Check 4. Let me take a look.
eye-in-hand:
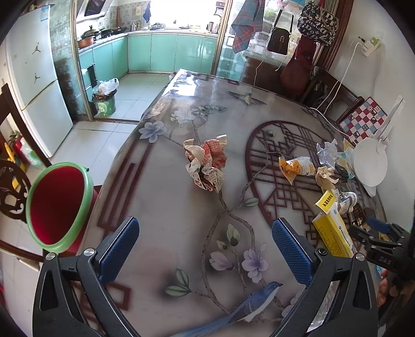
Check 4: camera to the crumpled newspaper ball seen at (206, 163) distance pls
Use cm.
Around 22.4 centimetres.
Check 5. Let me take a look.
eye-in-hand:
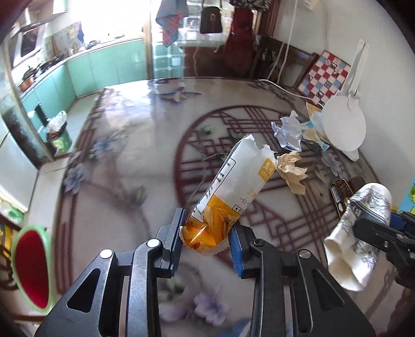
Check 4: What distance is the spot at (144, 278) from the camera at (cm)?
Around 15.7 centimetres.
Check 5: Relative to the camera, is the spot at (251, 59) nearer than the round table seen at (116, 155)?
No.
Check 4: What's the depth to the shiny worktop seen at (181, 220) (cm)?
Around 21.4 centimetres.
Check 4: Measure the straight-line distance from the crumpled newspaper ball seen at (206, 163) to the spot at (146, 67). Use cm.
Around 268.7 centimetres.
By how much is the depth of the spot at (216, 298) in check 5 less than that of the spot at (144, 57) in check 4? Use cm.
178.8 centimetres.
